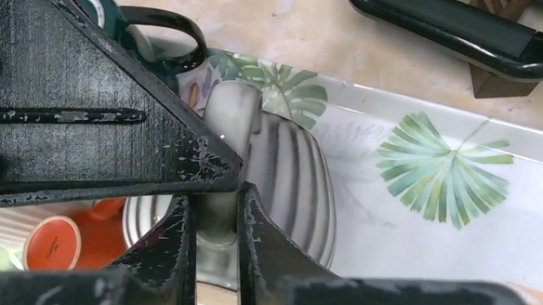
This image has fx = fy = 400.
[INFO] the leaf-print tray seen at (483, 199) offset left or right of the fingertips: 0.144 m right
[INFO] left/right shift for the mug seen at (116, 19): 0.063 m left
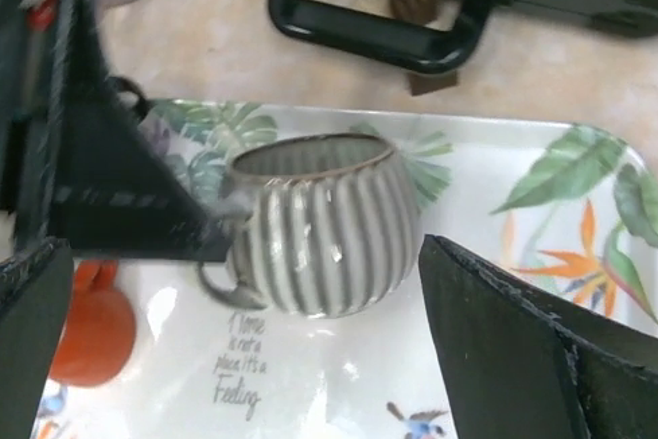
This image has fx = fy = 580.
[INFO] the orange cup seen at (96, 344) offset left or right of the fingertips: 0.092 m left
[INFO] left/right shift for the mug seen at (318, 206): 0.028 m right
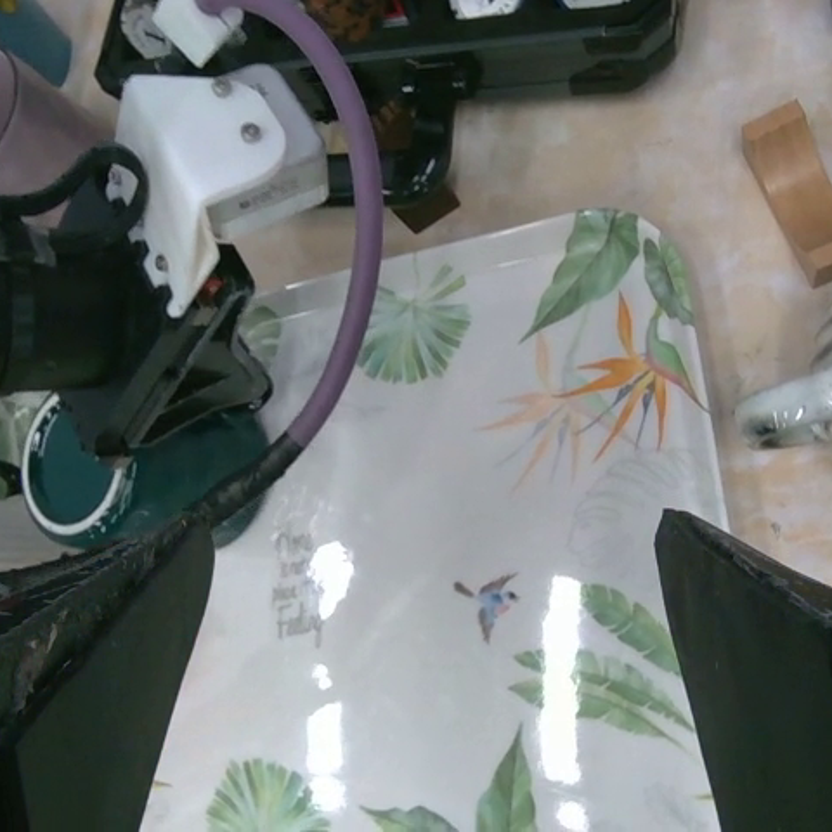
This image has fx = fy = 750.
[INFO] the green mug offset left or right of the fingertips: 0.156 m left
